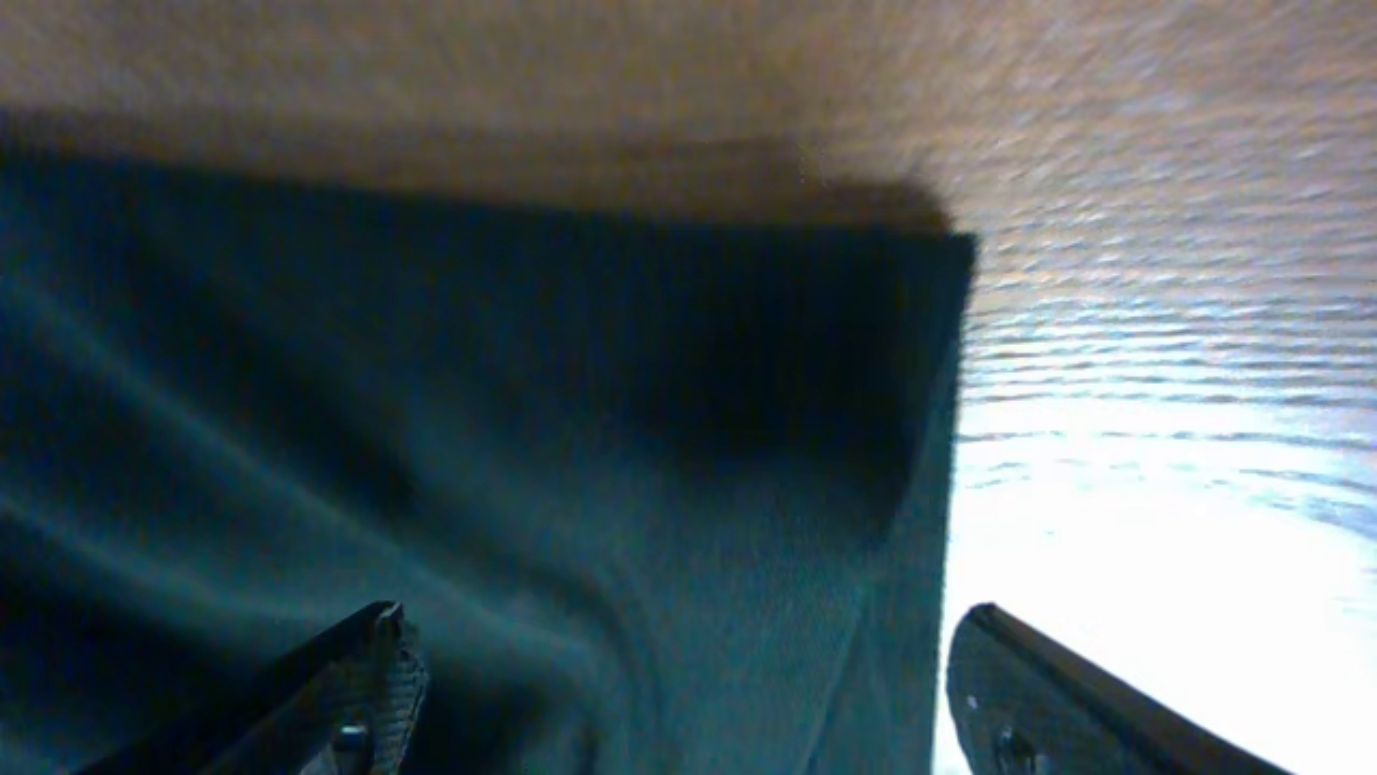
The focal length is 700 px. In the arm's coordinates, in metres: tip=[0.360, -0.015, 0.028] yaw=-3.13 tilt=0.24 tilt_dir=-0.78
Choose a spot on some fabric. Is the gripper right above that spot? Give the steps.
Fabric: pixel (571, 429)
Where the gripper would land: (716, 518)
Gap right in the picture ≈ -0.028 m
Gap up in the picture ≈ 0.016 m
Picture right, in the arm's axes = (cos(yaw), sin(yaw)) = (cos(-3.13), sin(-3.13)) = (-1.000, -0.012)
Picture up, in the arm's axes = (-sin(yaw), cos(yaw)) = (0.012, -1.000)
Move = gap right × picture right + gap up × picture up = -0.028 × (-1.000, -0.012) + 0.016 × (0.012, -1.000) = (0.028, -0.016) m
Target = tip + move = (0.360, -0.015) + (0.028, -0.016) = (0.388, -0.031) m
Length of the move = √(0.028² + (-0.016)²) = 0.032 m
Lined up (within 0.02 m)? 0.032 ≥ 0.02, so no
